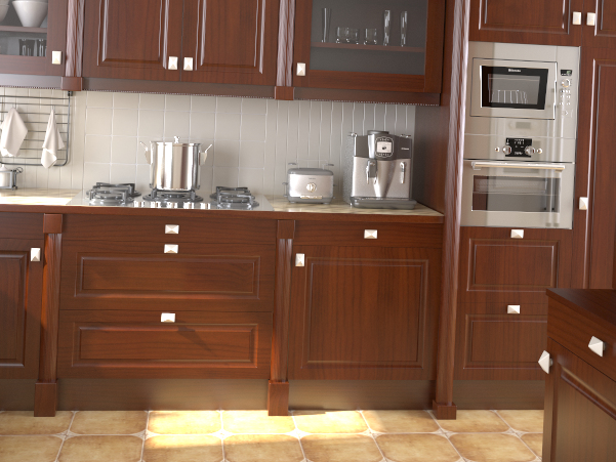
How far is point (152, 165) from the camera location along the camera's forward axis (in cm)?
380

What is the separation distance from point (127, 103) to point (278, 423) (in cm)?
155

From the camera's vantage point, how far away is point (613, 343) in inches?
80.0

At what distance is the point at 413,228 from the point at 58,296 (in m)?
1.43

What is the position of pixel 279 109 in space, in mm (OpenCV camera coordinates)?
(-133, -562, 4159)

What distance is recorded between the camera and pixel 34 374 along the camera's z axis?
11.9 ft

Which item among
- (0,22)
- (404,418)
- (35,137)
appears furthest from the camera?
(35,137)

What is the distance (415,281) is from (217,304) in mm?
807

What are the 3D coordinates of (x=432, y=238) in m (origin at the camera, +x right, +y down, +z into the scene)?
(0.51, 0.03, 3.74)

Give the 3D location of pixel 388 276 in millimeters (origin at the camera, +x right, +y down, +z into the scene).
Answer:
(329, 179, 3743)

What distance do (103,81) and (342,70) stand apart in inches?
38.6

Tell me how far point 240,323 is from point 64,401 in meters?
0.75

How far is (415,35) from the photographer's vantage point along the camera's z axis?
373cm

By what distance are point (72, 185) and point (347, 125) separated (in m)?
1.29

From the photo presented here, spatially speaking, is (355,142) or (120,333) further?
(355,142)

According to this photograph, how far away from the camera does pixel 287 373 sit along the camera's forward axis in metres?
3.75

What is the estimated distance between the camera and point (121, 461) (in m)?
3.22

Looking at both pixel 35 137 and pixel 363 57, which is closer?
pixel 363 57

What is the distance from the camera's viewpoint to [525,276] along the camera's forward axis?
3.82 m

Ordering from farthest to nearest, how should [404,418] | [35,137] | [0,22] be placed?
[35,137], [404,418], [0,22]

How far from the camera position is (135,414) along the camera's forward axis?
367 cm

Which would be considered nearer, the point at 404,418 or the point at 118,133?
the point at 404,418

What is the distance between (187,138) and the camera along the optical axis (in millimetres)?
4130
